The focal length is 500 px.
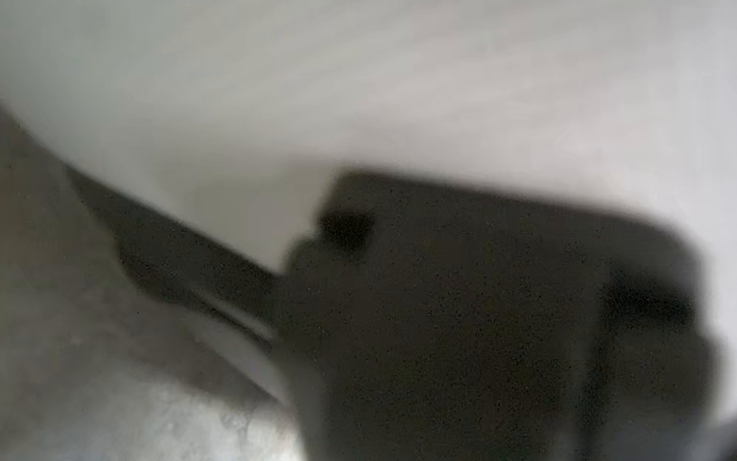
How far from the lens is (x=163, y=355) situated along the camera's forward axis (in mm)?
109

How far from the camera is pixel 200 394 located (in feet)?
0.392

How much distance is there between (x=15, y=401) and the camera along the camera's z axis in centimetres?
8.5

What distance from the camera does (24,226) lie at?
0.270ft

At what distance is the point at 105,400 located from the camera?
0.324 ft

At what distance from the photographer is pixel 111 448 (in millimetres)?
102

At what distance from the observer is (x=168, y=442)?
114 millimetres
